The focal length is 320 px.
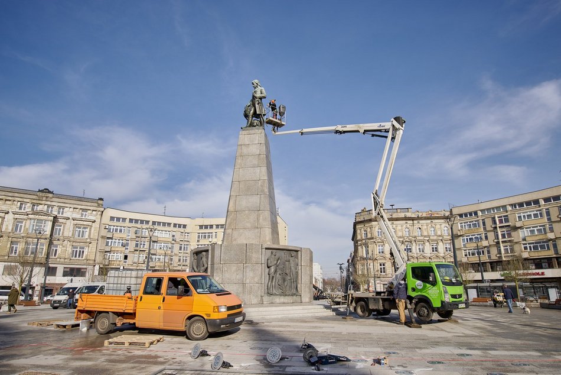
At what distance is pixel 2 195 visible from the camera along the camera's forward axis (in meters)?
48.5

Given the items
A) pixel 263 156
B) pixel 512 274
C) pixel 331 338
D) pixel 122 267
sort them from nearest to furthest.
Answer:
pixel 331 338 < pixel 263 156 < pixel 512 274 < pixel 122 267

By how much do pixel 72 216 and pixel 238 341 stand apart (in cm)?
5642

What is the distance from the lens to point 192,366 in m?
6.38

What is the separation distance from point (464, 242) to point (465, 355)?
5679cm

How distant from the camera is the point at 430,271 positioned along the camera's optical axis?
13344mm

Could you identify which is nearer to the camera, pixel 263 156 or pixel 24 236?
pixel 263 156

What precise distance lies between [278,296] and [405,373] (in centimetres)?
1022

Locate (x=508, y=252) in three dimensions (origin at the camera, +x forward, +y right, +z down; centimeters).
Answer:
(5009, 3523, 1007)

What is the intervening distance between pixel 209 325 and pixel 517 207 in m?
57.2

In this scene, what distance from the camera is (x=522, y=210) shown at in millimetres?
49781

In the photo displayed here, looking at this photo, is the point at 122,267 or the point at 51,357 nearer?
the point at 51,357

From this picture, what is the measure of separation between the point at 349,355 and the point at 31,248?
57.6 meters

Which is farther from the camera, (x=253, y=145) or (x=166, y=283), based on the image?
(x=253, y=145)

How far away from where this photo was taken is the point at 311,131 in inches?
837

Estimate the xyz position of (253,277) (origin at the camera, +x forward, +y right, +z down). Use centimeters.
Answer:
(1523, -126, 423)

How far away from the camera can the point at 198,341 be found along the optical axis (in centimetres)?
892

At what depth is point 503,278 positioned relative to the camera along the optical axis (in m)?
47.6

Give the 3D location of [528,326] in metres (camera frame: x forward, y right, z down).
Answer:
(12.91, 9.88, 5.51)

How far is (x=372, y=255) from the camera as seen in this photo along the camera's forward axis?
5844 centimetres

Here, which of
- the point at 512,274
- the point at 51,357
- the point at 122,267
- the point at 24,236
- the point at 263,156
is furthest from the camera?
the point at 122,267

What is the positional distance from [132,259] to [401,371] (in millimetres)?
63808

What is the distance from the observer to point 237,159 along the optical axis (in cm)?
1922
